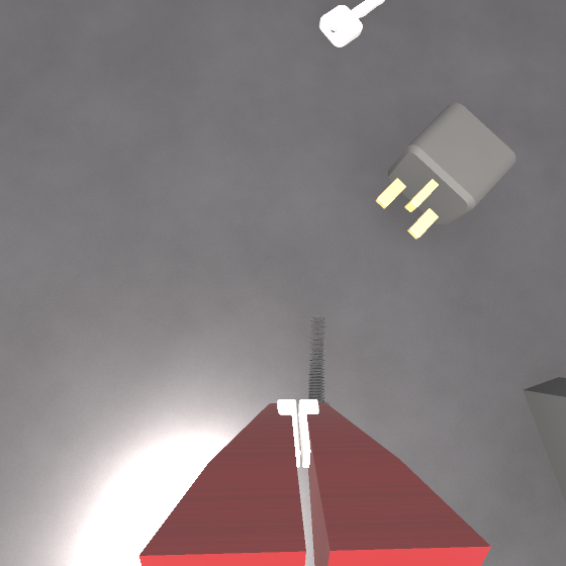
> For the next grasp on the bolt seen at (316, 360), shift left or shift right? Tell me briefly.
Right, I think.
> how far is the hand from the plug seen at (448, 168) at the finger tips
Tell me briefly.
My estimate: 4.8 in.
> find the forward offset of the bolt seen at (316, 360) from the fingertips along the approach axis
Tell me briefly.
1.9 in along the approach axis.
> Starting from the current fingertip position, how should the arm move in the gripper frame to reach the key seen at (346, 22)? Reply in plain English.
1.4 in right, 4.5 in up and 6.6 in forward in the hand's frame.
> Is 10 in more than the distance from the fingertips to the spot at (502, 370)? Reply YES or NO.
YES
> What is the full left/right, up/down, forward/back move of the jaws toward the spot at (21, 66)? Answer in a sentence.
The move is 5.2 in left, 3.7 in up and 5.6 in forward.
